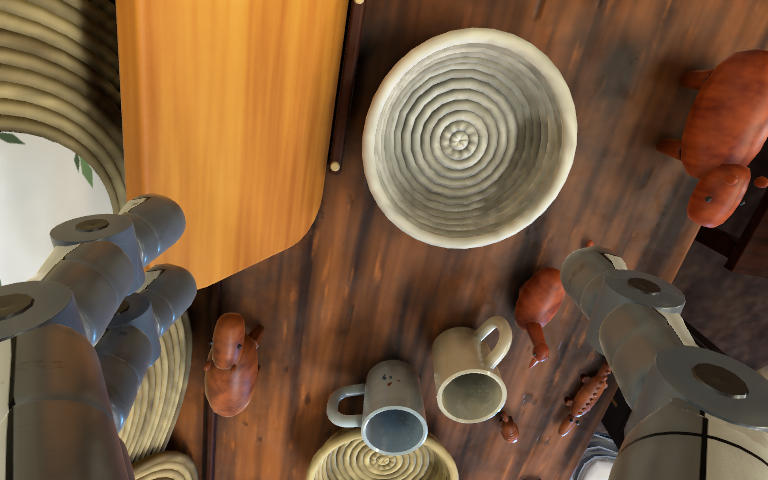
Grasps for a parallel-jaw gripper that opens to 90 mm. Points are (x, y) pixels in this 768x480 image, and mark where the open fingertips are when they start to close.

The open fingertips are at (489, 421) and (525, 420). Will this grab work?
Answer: Yes

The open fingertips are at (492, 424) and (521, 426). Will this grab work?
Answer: Yes

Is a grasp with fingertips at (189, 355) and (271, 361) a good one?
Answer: Yes

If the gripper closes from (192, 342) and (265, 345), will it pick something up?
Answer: Yes

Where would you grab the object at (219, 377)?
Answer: [[188, 360], [274, 374]]

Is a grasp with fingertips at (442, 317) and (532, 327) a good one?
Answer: No

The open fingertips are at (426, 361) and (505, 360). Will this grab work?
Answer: Yes

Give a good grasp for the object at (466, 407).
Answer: [[423, 359], [511, 363]]

